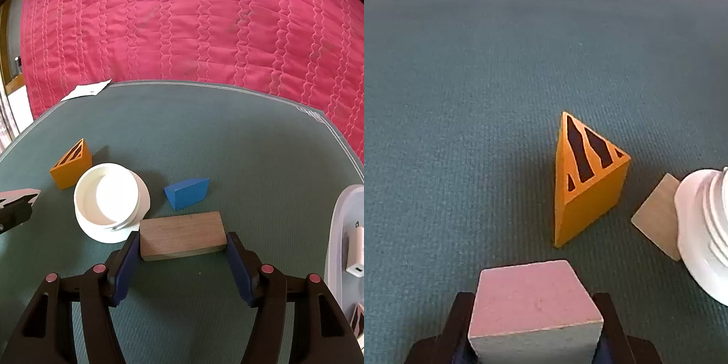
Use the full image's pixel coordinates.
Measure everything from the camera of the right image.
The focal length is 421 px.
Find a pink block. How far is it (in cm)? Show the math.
Location: (533, 326)
Opposite edges: (468, 330), (600, 313)
Apparent size = √((600 - 468)² + (330 - 313)²) = 133 px
Actual size ≈ 3.2 cm
Depth = focal length · actual size / apparent size = 421 · 3.2 / 133 = 10.1 cm
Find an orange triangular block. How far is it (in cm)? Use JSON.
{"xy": [586, 176], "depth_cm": 16.1}
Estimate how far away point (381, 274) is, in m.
0.157
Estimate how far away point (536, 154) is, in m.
0.213
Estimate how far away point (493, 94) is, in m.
0.247
